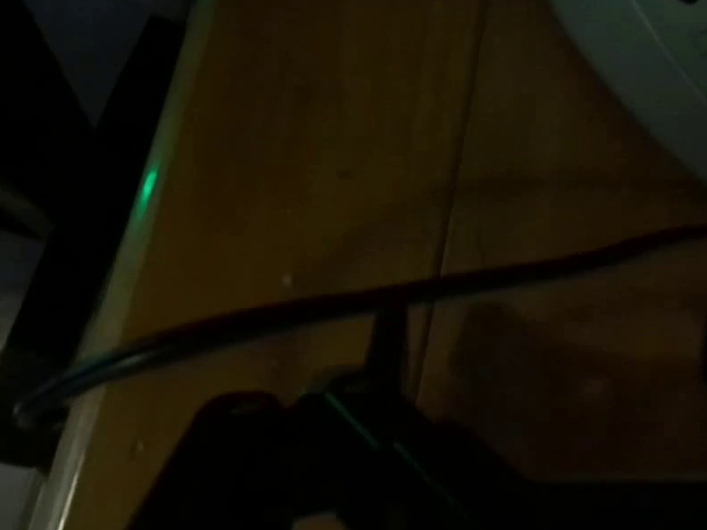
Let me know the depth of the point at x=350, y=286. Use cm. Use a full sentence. In camera coordinates, the point at x=350, y=286 has a depth of 18.9 cm.
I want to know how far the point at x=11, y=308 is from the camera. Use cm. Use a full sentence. From where the picture was taken, the point at x=11, y=308 is about 89.0 cm away.
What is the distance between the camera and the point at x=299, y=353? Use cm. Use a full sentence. From where the picture was taken, the point at x=299, y=353 is about 18.4 cm away.
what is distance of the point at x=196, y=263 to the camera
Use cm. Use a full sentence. From where the picture was taken, the point at x=196, y=263 is about 18.3 cm away.
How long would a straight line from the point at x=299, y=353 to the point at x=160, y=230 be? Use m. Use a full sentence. The distance separating the point at x=299, y=353 and the point at x=160, y=230 is roughly 0.049 m.
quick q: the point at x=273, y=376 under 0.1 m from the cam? No.
